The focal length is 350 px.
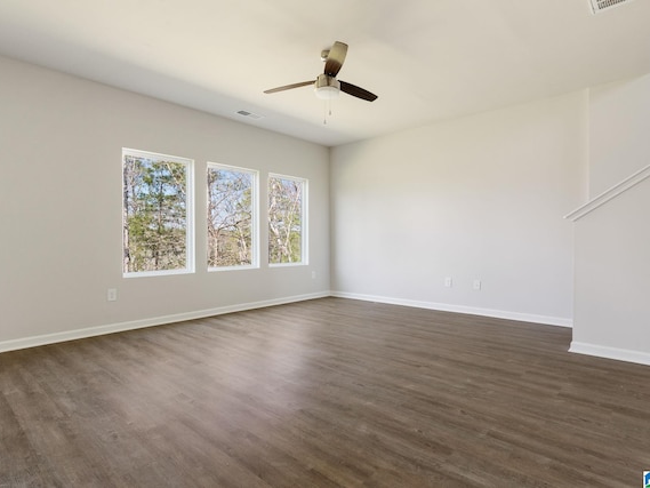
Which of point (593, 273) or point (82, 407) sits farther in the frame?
point (593, 273)

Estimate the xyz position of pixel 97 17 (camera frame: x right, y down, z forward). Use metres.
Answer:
(-1.82, -1.81, 2.81)

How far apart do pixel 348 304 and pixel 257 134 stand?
10.4 feet

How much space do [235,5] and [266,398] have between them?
9.44 ft

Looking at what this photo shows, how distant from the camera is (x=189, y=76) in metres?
3.85

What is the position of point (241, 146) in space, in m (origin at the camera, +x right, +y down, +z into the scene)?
(-1.29, -1.51, 5.48)

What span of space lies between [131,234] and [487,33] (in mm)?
4372

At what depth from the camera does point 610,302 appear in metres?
3.27

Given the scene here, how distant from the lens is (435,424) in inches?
81.5

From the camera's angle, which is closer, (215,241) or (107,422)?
(107,422)

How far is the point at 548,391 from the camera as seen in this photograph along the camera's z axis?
2.53 m

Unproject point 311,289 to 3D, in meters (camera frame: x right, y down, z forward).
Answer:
(-0.26, 0.85, 6.61)

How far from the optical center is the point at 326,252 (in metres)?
6.91

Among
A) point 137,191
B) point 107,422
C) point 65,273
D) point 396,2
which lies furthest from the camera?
point 137,191

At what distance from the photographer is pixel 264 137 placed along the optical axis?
5809 millimetres

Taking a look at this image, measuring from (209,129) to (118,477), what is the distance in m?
4.45

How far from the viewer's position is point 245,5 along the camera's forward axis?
2.67 m

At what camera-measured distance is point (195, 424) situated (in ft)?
6.75

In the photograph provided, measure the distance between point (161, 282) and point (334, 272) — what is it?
3.30m

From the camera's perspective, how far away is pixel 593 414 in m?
2.19

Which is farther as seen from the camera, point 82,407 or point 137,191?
point 137,191

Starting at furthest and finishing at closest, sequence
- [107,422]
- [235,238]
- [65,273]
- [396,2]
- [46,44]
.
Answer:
[235,238], [65,273], [46,44], [396,2], [107,422]

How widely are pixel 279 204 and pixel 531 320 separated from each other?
165 inches
